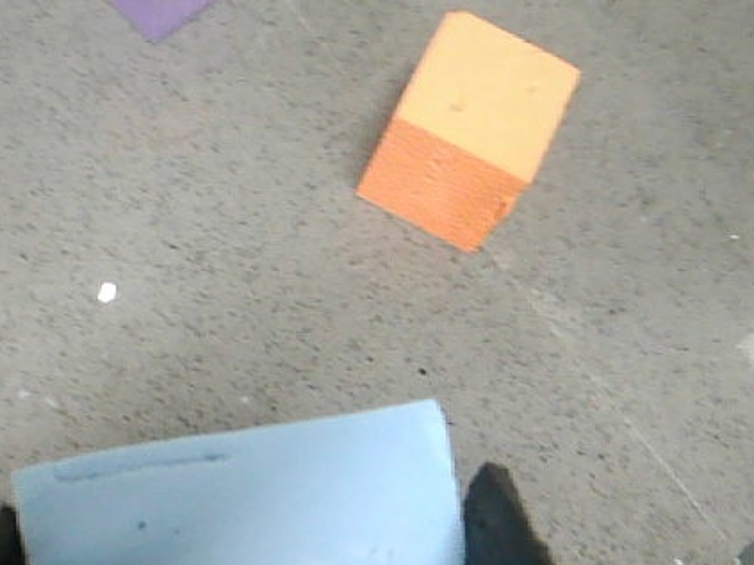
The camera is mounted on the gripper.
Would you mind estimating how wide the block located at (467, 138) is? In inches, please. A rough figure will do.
around 2 in

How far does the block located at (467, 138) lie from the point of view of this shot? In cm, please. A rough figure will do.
around 34 cm

